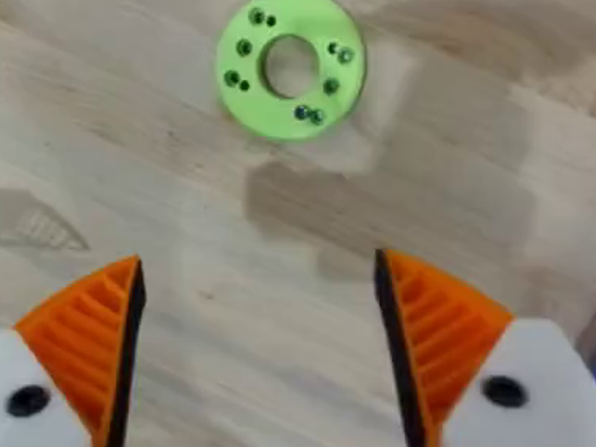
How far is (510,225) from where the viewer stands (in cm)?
37.8

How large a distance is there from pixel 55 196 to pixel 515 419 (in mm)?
371

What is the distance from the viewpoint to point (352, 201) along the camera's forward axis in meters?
0.383

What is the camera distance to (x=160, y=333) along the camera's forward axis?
422 mm

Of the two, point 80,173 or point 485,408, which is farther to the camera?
point 80,173

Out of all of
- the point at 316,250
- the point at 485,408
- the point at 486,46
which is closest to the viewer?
the point at 485,408

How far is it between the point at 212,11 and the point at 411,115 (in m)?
0.140

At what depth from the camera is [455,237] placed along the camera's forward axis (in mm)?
382

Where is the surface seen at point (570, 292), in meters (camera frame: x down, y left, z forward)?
(0.045, -0.174, 0.385)

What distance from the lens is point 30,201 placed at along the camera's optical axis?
404 mm

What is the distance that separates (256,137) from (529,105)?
16.7 cm

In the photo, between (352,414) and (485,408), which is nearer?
(485,408)

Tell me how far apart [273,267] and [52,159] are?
174 mm

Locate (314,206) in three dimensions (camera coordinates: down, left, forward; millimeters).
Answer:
(-11, -10, 385)

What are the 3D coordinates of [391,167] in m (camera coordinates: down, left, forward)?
(-0.036, -0.059, 0.374)

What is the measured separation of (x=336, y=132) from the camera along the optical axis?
14.64 inches

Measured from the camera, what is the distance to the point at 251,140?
37.8 cm

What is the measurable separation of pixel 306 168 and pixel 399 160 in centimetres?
5.9

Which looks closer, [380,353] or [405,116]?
[405,116]

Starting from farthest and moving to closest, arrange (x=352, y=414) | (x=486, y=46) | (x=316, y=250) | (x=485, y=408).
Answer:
(x=352, y=414), (x=316, y=250), (x=486, y=46), (x=485, y=408)

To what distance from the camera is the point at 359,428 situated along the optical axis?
42.6 cm

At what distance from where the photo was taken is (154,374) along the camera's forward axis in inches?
17.00

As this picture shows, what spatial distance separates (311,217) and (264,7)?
13.6 cm
